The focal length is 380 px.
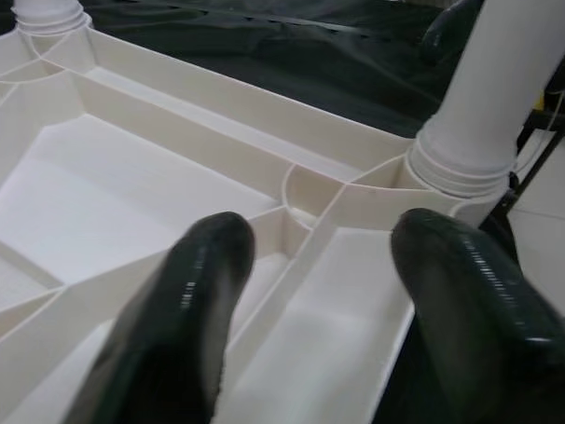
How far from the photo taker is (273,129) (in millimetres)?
260

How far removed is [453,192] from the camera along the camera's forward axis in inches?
7.25

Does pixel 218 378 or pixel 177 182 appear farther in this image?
pixel 177 182

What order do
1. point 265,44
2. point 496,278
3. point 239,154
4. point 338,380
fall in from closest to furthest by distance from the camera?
point 496,278 < point 338,380 < point 239,154 < point 265,44

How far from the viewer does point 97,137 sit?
0.251 metres

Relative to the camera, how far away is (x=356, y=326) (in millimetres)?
158

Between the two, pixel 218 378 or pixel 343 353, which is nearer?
pixel 218 378

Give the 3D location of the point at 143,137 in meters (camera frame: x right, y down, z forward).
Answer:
(-0.092, -0.049, 0.250)

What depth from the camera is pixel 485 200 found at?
0.184m

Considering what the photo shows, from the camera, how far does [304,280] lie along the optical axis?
17.5cm

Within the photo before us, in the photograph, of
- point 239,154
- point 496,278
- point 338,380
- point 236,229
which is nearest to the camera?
point 496,278

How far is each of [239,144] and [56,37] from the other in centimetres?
19.8

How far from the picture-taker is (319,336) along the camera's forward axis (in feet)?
0.515

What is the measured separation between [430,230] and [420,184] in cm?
12.0

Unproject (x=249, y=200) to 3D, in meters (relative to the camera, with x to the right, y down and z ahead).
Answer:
(-0.018, -0.006, 0.214)

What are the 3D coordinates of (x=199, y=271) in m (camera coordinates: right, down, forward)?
(-0.015, 0.011, 0.067)

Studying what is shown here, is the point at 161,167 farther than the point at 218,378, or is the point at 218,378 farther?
the point at 161,167

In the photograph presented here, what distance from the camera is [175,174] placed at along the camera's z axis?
8.98 inches

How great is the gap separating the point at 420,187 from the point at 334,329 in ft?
0.276

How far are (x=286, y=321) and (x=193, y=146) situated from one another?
0.407 feet

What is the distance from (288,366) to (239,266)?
0.081 metres

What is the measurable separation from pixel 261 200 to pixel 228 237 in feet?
0.433

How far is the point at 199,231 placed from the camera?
0.082 meters
